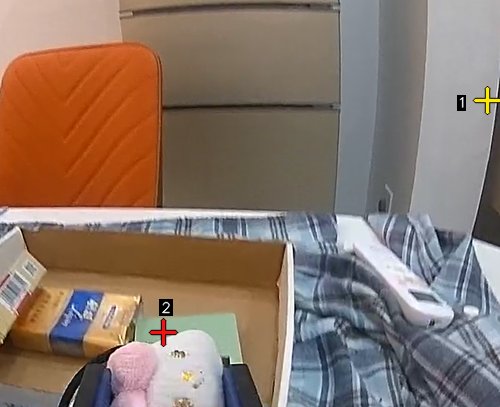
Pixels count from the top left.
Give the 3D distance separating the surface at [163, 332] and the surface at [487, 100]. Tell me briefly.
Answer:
~117.5 centimetres
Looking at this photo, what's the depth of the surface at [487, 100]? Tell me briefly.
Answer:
111.2 centimetres or so.
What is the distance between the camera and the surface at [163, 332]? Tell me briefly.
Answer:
Roughly 28.2 centimetres.
